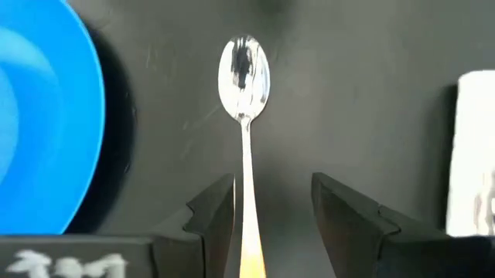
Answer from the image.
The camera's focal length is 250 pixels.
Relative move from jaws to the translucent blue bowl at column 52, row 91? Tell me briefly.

Move 15.1 cm left, 2.6 cm up and 8.1 cm forward.

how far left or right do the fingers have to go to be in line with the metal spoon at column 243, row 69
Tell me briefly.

For the metal spoon at column 243, row 69: 1.4 cm left.

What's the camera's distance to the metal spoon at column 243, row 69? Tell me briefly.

I'd estimate 15.6 cm.

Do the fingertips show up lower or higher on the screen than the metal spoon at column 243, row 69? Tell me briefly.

In the camera image, the fingertips appear lower than the metal spoon at column 243, row 69.

